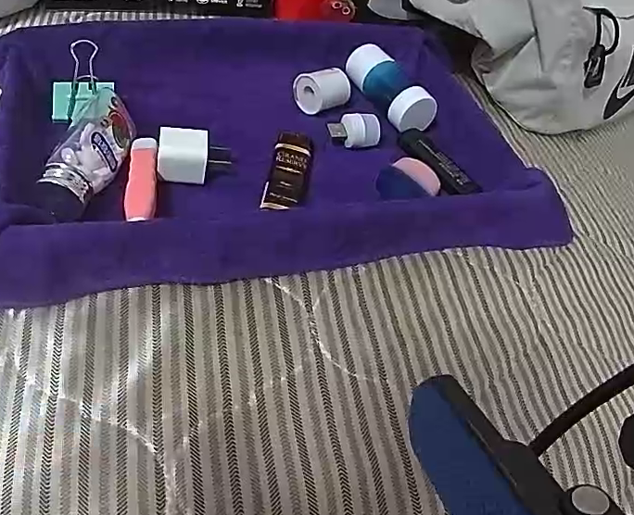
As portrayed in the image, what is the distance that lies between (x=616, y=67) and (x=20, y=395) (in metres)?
0.515

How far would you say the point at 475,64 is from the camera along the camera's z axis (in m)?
0.475

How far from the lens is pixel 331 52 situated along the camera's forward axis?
443mm

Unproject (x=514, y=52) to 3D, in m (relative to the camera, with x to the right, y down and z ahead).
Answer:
(0.176, -0.166, 0.442)

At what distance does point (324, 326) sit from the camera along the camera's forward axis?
0.293 metres

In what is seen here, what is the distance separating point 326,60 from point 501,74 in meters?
0.156

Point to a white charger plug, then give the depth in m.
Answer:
(188, 155), 0.311 m

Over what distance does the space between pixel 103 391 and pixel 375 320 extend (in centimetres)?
14.4

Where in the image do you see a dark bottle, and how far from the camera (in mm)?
(287, 171), 341 mm

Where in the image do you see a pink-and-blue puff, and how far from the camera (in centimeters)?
(408, 178), 34.8 centimeters

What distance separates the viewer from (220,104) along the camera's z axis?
1.265 feet

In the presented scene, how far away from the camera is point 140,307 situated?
27.2cm

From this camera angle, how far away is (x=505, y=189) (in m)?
0.374

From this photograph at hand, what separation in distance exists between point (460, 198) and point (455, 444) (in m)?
0.246

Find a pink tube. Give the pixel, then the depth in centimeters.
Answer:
[142,181], 29.8 centimeters

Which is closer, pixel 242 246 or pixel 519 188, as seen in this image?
pixel 242 246

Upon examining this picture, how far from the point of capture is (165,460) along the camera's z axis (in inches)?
8.89

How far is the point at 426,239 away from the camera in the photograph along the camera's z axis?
33.6 cm

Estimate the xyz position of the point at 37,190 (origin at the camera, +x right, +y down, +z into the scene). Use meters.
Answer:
(-0.144, -0.034, 0.268)

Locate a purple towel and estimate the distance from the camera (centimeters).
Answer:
(239, 250), 28.3 centimeters

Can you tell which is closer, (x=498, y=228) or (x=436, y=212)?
(x=436, y=212)

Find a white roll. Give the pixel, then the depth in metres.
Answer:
(320, 90), 0.387 metres

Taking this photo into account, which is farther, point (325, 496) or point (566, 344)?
point (566, 344)
